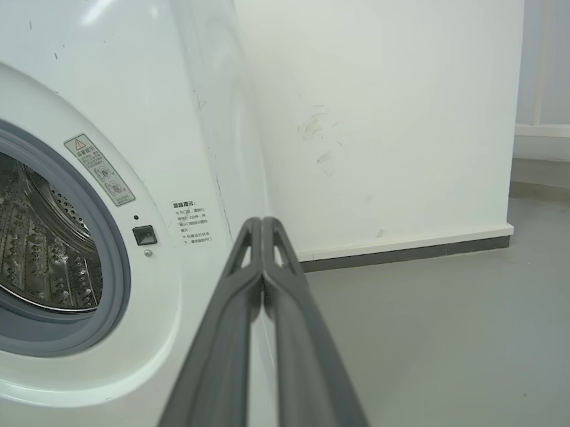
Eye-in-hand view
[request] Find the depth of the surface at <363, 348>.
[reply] 75.8 centimeters
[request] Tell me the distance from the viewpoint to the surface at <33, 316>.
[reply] 47.4 centimeters
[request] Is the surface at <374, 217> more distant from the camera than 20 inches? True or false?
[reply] true
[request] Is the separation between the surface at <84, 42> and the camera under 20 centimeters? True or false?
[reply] false
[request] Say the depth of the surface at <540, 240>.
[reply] 101.8 centimeters
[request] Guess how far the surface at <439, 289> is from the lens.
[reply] 89.7 centimeters
